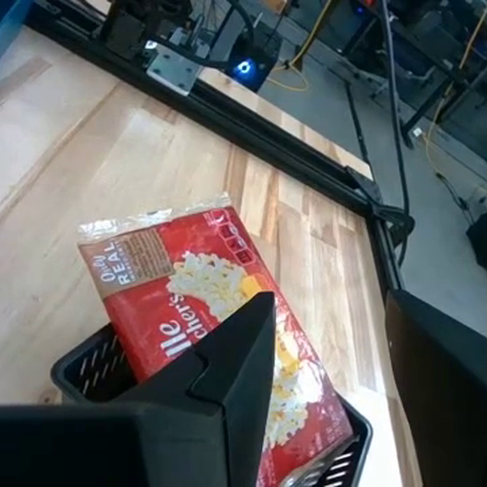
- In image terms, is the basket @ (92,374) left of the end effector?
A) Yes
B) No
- A) Yes
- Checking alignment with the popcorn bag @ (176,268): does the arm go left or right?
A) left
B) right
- A) left
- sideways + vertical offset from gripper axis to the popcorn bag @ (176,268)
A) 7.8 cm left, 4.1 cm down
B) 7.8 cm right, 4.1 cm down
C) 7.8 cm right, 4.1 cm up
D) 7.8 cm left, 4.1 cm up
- A) 7.8 cm left, 4.1 cm down
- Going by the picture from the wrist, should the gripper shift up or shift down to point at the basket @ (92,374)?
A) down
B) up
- A) down
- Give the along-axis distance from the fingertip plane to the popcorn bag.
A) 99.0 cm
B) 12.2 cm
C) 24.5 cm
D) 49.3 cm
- B) 12.2 cm
